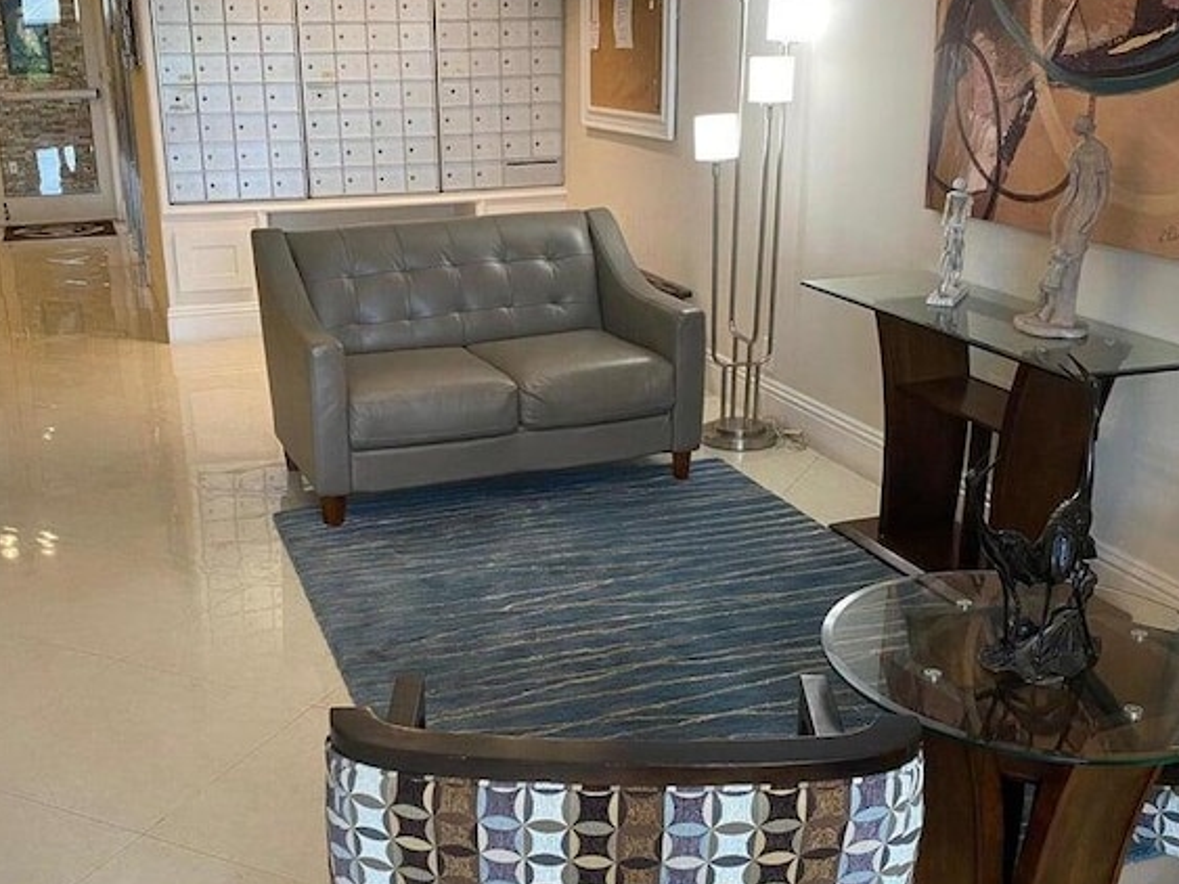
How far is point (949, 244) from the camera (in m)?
3.826
